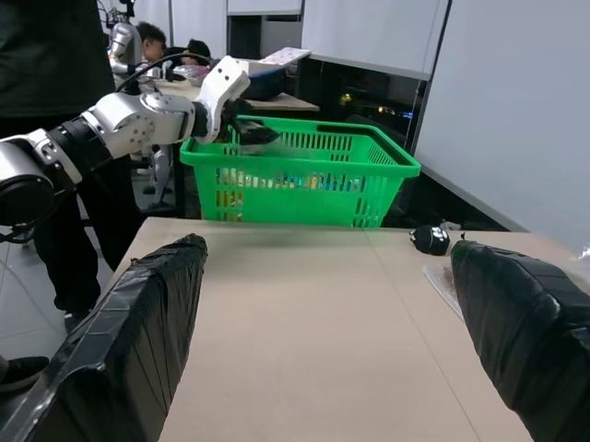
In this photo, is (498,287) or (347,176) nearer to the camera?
(498,287)

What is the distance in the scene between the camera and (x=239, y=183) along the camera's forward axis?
1.933 ft

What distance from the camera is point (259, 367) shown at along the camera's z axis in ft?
1.17

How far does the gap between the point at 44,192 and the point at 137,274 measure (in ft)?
1.10

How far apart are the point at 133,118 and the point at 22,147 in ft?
0.35

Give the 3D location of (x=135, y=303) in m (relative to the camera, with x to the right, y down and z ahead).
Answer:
(-0.027, 0.014, 0.064)

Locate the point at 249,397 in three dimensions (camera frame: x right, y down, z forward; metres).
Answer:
(-0.038, 0.159, 0.327)

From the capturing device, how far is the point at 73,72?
0.92m

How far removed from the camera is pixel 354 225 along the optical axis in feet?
2.13

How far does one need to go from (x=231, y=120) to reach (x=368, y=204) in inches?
10.73

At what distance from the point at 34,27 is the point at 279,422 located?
1.05m

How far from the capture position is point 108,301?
0.07 m

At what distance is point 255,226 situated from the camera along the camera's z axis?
60.9 cm

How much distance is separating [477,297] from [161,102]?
0.41m

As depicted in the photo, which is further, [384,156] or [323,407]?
[384,156]

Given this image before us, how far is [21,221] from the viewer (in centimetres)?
33.4

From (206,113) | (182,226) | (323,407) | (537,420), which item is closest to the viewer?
(537,420)

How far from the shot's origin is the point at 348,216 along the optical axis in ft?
2.10

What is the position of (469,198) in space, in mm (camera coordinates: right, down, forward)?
(486, -63, 984)

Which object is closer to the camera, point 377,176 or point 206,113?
point 206,113

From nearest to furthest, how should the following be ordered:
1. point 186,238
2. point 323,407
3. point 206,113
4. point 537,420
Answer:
point 537,420 → point 186,238 → point 323,407 → point 206,113

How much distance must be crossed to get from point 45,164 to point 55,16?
30.32 inches

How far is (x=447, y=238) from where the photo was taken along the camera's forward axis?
0.57m
